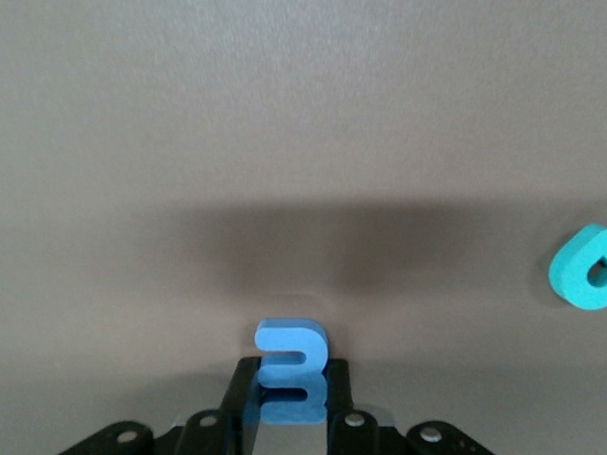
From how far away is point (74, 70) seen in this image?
14.0cm

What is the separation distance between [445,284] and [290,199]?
60 millimetres

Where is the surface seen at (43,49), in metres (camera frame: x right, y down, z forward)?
(-0.081, -0.055, 0.139)

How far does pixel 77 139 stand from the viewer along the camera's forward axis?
0.14 metres

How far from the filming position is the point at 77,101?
142mm

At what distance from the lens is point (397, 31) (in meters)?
0.13

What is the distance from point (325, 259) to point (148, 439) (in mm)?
73

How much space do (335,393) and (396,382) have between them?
0.03 meters

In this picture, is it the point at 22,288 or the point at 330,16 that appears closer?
the point at 330,16

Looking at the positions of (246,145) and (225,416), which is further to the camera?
(246,145)

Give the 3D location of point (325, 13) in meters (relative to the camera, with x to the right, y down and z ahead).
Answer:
(0.007, -0.065, 0.132)

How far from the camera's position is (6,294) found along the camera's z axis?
159 mm

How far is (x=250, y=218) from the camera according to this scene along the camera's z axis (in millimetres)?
148

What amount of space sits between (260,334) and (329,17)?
0.10 metres

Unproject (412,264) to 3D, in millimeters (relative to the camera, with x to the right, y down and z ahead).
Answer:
(36, 12, 148)

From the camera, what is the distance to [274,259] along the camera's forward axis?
150 mm

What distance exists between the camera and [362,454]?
9.9 cm

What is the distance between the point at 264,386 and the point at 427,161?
0.09 meters

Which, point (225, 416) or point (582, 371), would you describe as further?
point (582, 371)

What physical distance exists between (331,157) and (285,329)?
5.8 centimetres

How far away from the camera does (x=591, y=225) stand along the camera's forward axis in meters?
0.14
